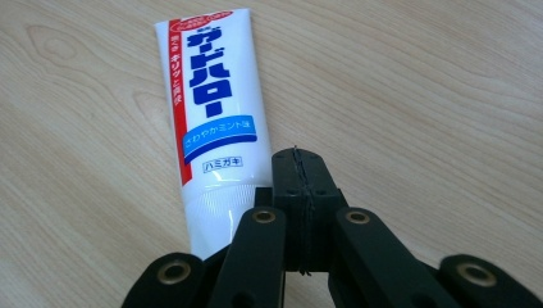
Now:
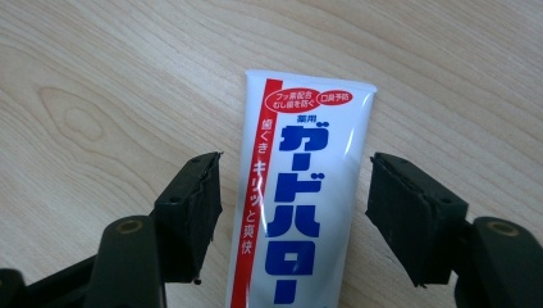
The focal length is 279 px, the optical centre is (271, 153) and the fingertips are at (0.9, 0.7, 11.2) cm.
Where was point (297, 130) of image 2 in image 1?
[198, 35]
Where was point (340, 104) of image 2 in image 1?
[225, 17]
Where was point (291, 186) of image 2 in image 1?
[202, 60]
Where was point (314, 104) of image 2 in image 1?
[206, 21]
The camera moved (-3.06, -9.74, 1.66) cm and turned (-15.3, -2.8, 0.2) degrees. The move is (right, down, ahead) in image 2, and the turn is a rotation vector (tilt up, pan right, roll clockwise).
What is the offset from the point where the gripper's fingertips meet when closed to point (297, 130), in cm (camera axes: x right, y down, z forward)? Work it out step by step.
Match in image 1: (198, 35)
Lens distortion: small
Corrected for the turn = (198, 35) rotated by (15.3, 2.8, -0.2) degrees = (201, -64)
Parallax in y = -64 - 130 = -194 px
Pixels from centre = -64 - 153 = -217 px
Depth = (focal length × move down - pixels from centre × move ahead) / parallax = (279 × (-9.74) - (-217) × 1.66) / (-194) = (-2717.46 - (-360.22)) / (-194) = -2357.24 / (-194) = 12.2 cm
Right of the camera = (x - centre x) × depth / focal length = (297 - 271) × 12.2 / 279 = 1.1 cm
Down from the camera = (y - centre y) × depth / focal length = (130 - 153) × 12.2 / 279 = -1.0 cm
From the fingertips = (right, down, depth) - fingertips = (1.1, -1.0, 12.2) - (0.9, 0.7, 11.2) = (0.2, -1.7, 1.0) cm
Between the fingers? maybe
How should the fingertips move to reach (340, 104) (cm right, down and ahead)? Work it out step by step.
Match in image 1: (225, 17)
Lens distortion: small
Corrected for the turn = (225, 17) rotated by (15.3, 2.8, -0.2) degrees = (231, -90)
Parallax in y = -90 - 104 = -194 px
Pixels from centre = -90 - 153 = -243 px
Depth = (focal length × move down - pixels from centre × move ahead) / parallax = (279 × (-9.74) - (-243) × 1.66) / (-194) = (-2717.46 - (-403.38)) / (-194) = -2314.08 / (-194) = 11.9 cm
Right of the camera = (x - centre x) × depth / focal length = (340 - 271) × 11.9 / 279 = 2.9 cm
Down from the camera = (y - centre y) × depth / focal length = (104 - 153) × 11.9 / 279 = -2.1 cm
From the fingertips = (right, down, depth) - fingertips = (2.9, -2.1, 11.9) - (0.9, 0.7, 11.2) = (2.0, -2.8, 0.7) cm
Between the fingers? no
